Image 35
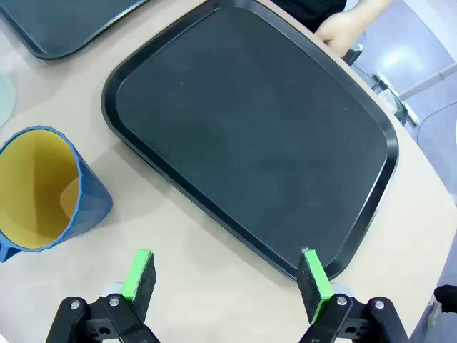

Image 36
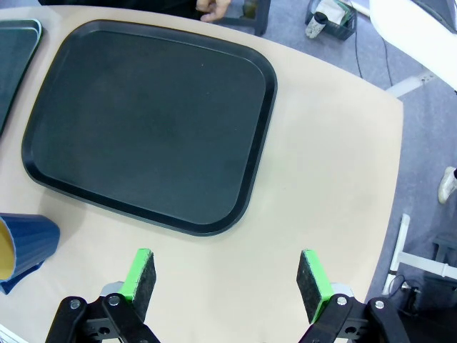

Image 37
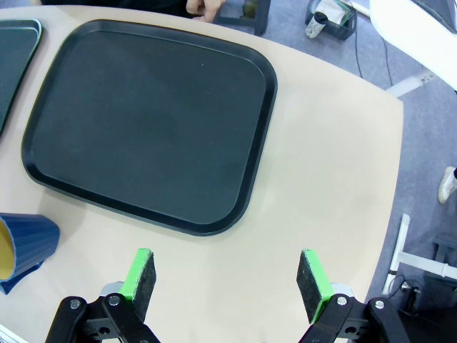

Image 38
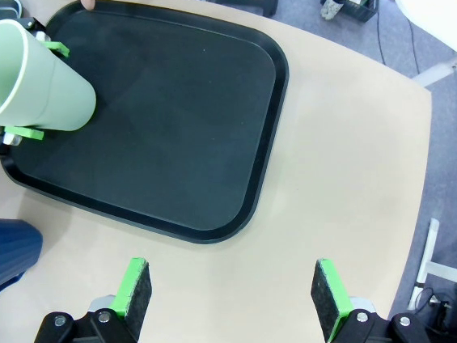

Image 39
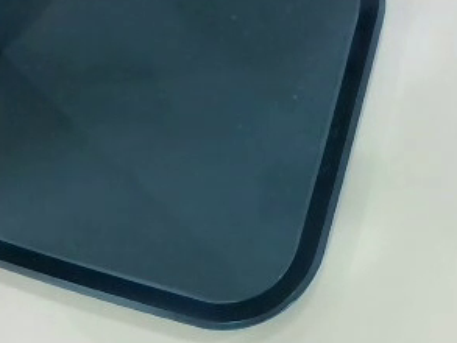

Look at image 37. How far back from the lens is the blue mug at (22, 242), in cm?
approx. 21.0 cm

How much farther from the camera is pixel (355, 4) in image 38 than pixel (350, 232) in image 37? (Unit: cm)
86.8 cm

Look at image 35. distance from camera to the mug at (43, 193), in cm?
approx. 18.8 cm

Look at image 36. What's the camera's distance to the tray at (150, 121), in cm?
approx. 32.7 cm

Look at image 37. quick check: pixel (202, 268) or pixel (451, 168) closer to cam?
pixel (202, 268)

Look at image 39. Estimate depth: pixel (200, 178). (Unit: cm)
approx. 33.2 cm

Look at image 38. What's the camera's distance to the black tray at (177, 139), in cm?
approx. 33.2 cm

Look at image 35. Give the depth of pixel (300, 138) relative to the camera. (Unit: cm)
approx. 29.4 cm

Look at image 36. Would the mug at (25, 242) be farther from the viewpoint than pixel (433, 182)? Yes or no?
no

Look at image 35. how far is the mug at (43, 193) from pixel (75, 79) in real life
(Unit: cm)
approx. 14.6 cm

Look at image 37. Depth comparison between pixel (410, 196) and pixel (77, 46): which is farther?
pixel (410, 196)

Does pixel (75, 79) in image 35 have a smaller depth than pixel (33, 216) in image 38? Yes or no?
yes

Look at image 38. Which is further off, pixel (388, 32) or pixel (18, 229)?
pixel (388, 32)

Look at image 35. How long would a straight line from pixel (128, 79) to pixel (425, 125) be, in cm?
approx. 212.1 cm

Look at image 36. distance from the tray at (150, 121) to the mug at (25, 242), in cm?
approx. 22.1 cm

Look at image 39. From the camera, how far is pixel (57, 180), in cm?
approx. 33.2 cm

